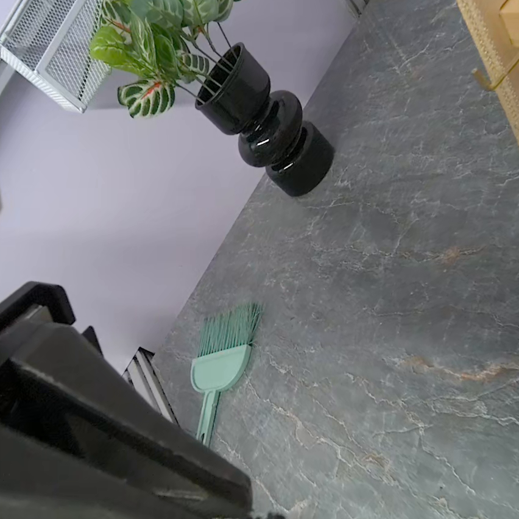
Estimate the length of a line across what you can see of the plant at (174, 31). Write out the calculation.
True size ~ 14.3 cm
Edges: (101, 3), (216, 48)
Size in pixels = sqrt((216 - 101)**2 + (48 - 3)**2) = 123 px
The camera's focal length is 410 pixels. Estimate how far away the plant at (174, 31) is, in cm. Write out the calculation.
Depth = focal length * true size / size in pixels = 410 * 14.3 / 123 = 47.7 cm
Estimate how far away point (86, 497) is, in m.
0.104
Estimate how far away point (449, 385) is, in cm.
32.7
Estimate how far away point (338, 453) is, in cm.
37.3
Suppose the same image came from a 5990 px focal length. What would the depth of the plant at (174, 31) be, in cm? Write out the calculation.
Depth = focal length * true size / size in pixels = 5990 * 14.3 / 123 = 696.4 cm
